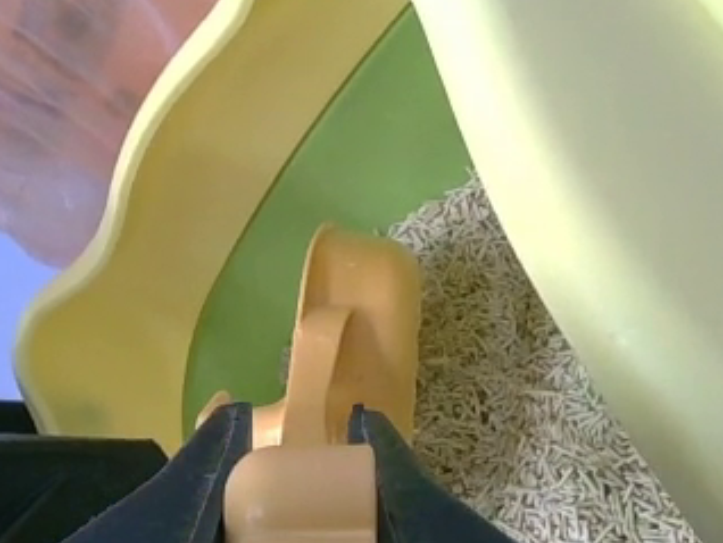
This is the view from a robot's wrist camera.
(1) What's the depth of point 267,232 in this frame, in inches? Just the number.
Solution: 13.8
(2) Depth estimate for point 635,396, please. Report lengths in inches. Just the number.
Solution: 4.7
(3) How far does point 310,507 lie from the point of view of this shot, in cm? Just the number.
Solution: 10.3
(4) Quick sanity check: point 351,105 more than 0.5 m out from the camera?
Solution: No
